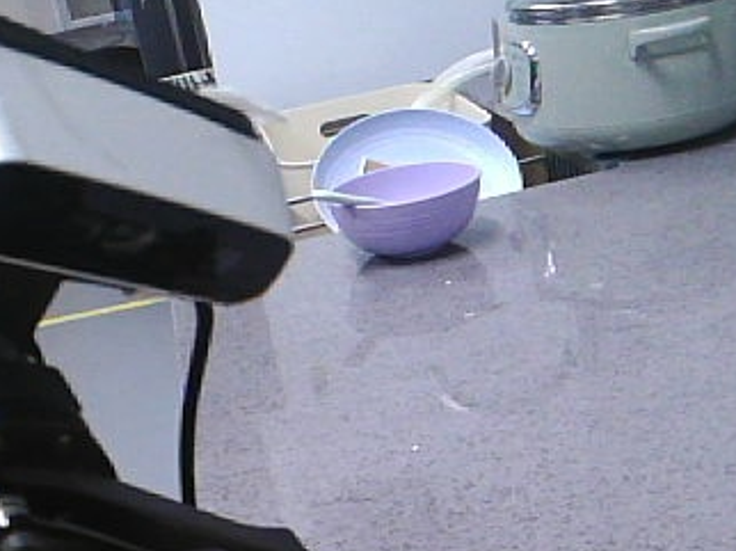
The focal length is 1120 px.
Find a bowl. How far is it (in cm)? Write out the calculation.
Location: (382, 232)
Edge pixels: (332, 210), (474, 210)
Span in pixels = 474 - 332 = 142 px
Physical span ≈ 11.5 cm
Depth = focal length * physical span / span in pixels = 1120 * 11.5 / 142 = 90.7 cm
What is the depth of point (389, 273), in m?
0.89
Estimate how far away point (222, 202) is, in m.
0.18
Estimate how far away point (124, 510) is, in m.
0.19
